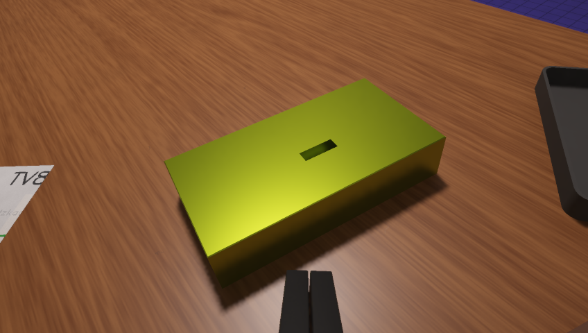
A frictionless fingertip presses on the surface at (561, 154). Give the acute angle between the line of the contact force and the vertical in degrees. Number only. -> 88
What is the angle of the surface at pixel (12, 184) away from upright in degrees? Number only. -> 90
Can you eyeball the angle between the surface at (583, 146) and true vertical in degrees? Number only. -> 90
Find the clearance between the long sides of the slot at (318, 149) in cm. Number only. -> 0.8
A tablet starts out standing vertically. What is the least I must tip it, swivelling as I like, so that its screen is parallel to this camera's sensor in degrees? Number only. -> 45
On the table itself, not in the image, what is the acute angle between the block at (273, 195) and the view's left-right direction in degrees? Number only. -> 29
